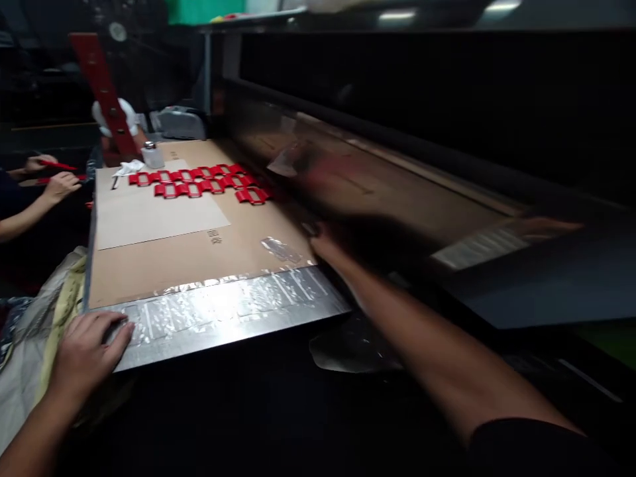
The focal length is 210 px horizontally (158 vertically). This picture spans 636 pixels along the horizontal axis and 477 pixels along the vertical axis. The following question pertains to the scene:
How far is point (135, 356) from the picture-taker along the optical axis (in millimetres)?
237

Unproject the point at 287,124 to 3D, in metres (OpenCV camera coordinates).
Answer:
(-0.071, -0.388, 0.558)

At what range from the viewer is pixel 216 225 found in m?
0.475

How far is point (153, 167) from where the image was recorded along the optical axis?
0.565m

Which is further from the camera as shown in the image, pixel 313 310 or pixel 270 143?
pixel 270 143

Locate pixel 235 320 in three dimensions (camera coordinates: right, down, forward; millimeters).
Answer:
(-129, 187, 341)

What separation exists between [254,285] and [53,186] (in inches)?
26.34

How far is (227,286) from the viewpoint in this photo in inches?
14.89

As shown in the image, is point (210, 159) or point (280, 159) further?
point (210, 159)

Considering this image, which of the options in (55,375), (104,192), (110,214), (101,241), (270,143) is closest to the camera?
(55,375)

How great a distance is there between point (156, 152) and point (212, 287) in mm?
603

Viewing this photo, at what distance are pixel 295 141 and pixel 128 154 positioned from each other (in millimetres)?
541

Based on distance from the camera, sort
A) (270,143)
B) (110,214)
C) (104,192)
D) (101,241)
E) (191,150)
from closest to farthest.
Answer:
(101,241) → (110,214) → (104,192) → (270,143) → (191,150)

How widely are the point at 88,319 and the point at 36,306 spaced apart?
0.754 feet

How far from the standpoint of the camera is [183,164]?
2.047 ft

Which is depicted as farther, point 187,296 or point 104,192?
point 104,192

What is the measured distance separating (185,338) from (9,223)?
2.097ft

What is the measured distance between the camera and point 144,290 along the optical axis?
0.302m

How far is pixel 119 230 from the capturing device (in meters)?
0.357

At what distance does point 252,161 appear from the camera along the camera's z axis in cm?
75.1

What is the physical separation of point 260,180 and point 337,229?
0.317m

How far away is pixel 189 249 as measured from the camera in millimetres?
400

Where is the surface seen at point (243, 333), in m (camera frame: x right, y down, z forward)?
(-0.113, 0.211, 0.335)
